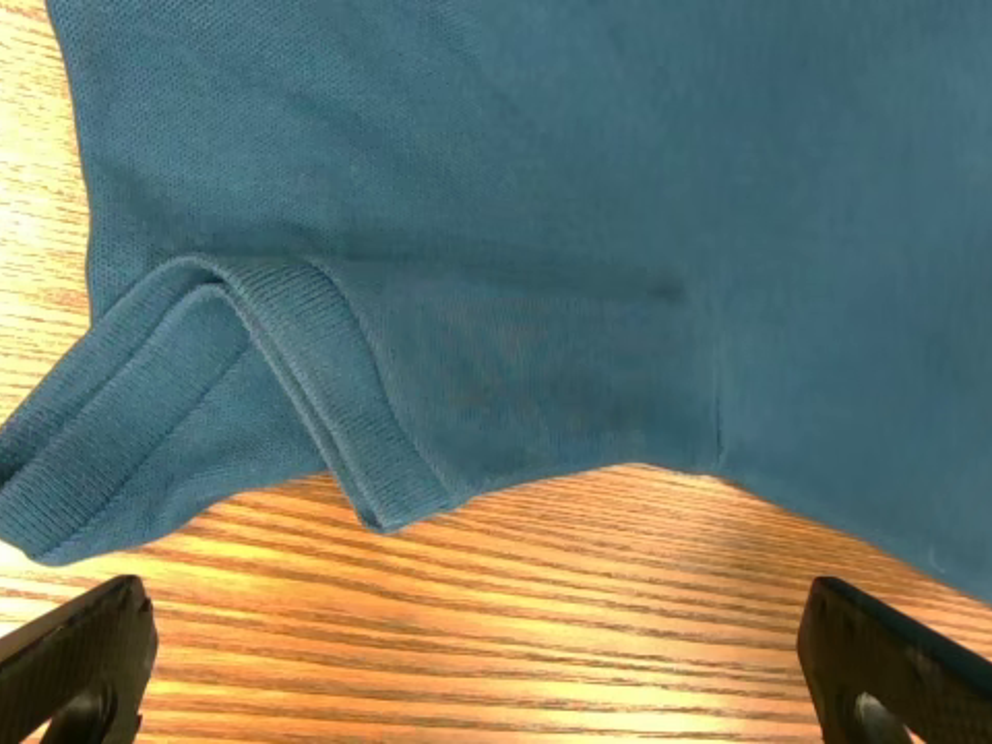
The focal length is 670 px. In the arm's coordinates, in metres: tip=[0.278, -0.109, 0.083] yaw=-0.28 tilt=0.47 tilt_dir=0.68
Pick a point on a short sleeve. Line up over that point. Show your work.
Short sleeve: at (534, 383)
Going straight down, the gripper lands at: (392, 482)
Gap right in the picture ~ 0.042 m
Gap up in the picture ~ 0.024 m
Picture right, in the arm's axes = (cos(yaw), sin(yaw)) = (cos(-0.28), sin(-0.28)) = (0.961, -0.276)
Picture up, in the arm's axes = (-sin(yaw), cos(yaw)) = (0.276, 0.961)
Move = gap right * picture right + gap up * picture up = 0.042 * (0.961, -0.276) + 0.024 * (0.276, 0.961) = (0.047, 0.011) m
Goal = tip + move = (0.278, -0.109) + (0.047, 0.011) = (0.325, -0.098) m
Distance to move = sqrt(0.047**2 + 0.011**2) = 0.048 m
Lined up before moving (within 0.02 m)? 0.048 >= 0.02, so no
